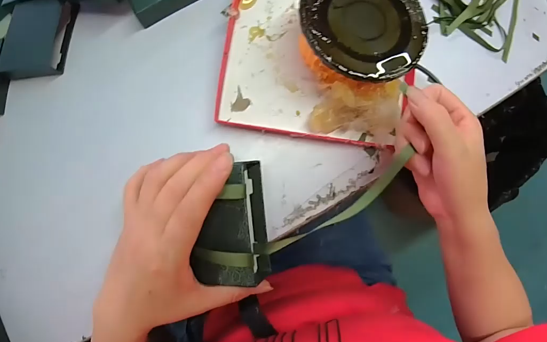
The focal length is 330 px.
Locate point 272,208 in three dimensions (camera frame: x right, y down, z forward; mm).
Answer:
(-2, 37, 322)

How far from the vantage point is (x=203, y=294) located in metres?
0.232

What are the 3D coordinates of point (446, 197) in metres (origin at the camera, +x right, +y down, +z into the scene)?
(0.137, 0.021, 0.234)

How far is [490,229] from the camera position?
0.236 m

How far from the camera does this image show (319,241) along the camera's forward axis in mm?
457

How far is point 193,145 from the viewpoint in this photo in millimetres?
319

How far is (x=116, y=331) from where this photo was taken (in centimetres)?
22.7

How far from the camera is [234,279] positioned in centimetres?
23.5

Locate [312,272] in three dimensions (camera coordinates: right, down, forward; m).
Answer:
(0.051, 0.136, 0.422)

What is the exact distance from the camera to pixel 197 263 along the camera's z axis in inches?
9.45

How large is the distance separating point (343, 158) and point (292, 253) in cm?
17.8

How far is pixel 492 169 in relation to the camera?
85.8 cm

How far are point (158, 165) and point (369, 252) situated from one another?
335 mm

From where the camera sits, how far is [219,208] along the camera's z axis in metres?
0.233

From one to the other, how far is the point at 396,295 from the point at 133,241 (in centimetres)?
34.3
